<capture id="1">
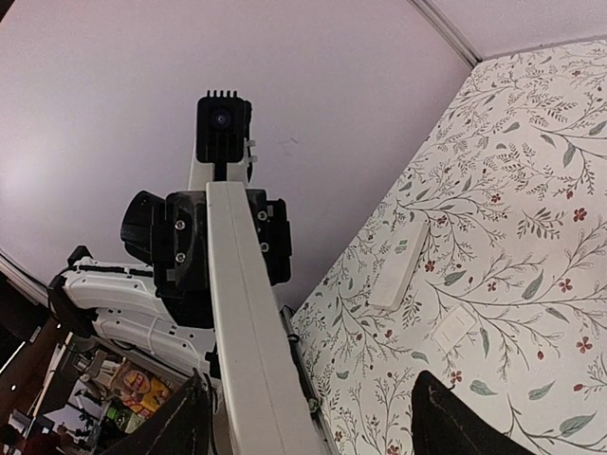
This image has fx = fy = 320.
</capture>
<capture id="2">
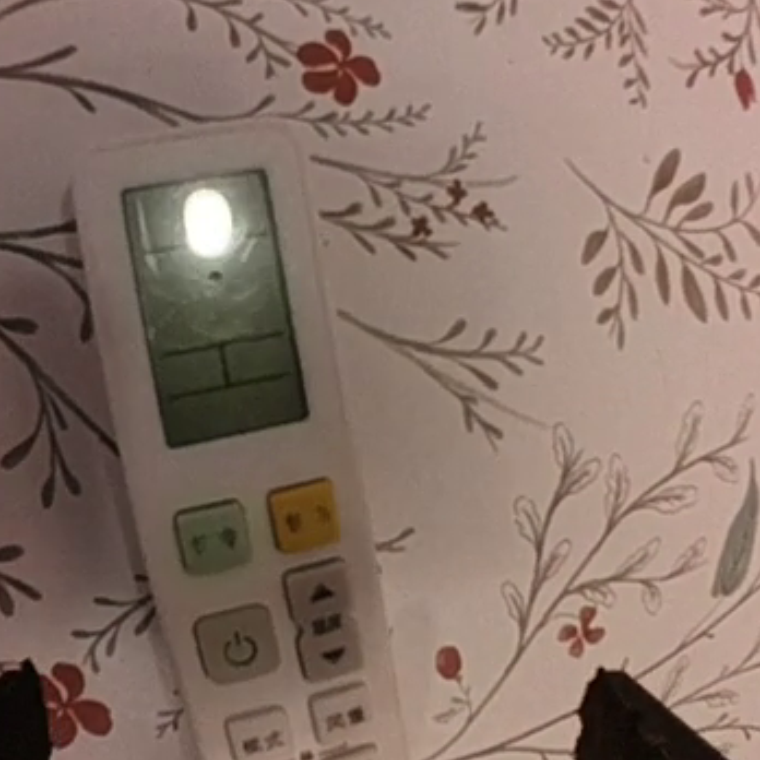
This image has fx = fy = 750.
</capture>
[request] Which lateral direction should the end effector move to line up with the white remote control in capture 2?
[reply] Left
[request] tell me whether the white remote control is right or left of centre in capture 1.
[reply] Right
